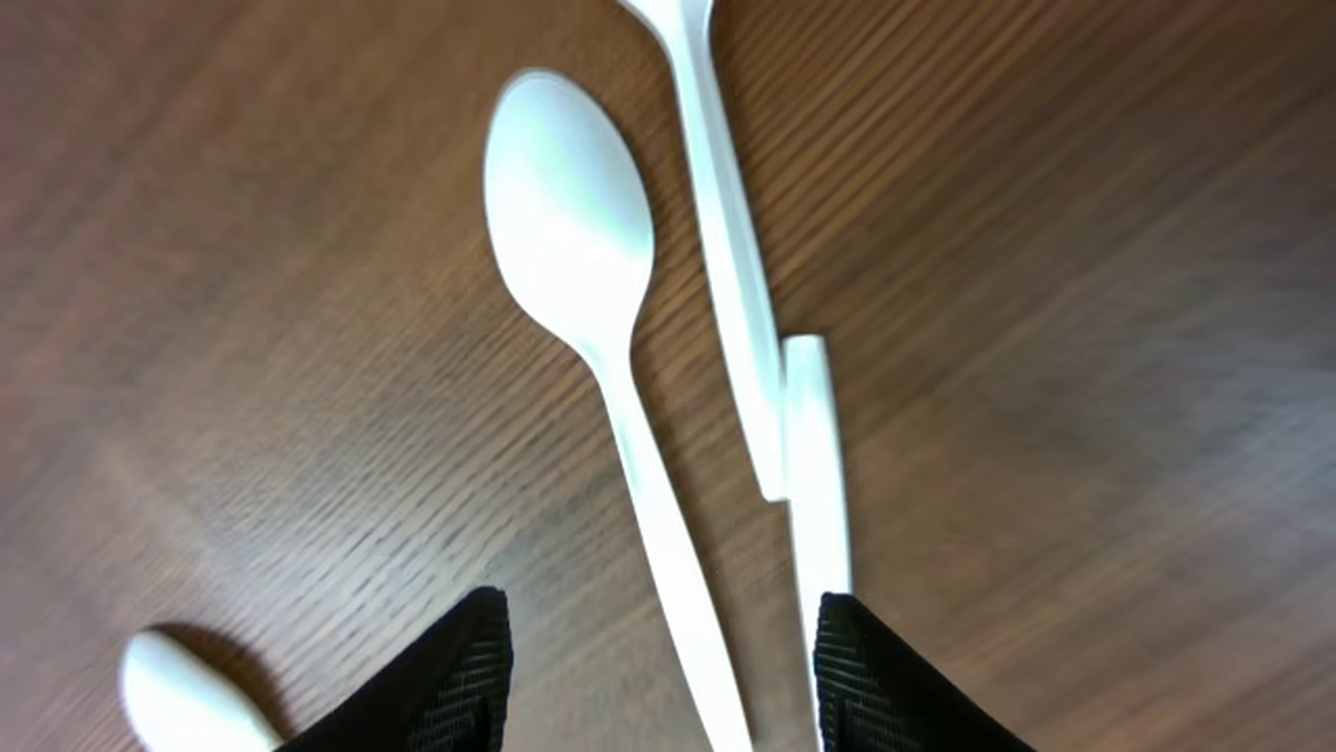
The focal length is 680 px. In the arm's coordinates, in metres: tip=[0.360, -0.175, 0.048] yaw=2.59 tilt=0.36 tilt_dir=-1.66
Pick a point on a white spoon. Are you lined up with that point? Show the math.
White spoon: pixel (193, 713)
Going straight down, the gripper lands at: (707, 494)
Error right in the picture ~ -0.148 m
Error up in the picture ~ -0.073 m
Picture right, in the arm's axes = (cos(yaw), sin(yaw)) = (cos(2.59), sin(2.59)) = (-0.852, 0.524)
Picture up, in the arm's axes = (-sin(yaw), cos(yaw)) = (-0.524, -0.852)
Move = error right * picture right + error up * picture up = -0.148 * (-0.852, 0.524) + (-0.073) * (-0.524, -0.852) = (0.164, -0.015) m
Target = tip + move = (0.360, -0.175) + (0.164, -0.015) = (0.524, -0.190) m
Length of the move = sqrt(0.164**2 + (-0.015)**2) = 0.165 m
Lined up (within 0.02 m)? 0.165 >= 0.02, so no
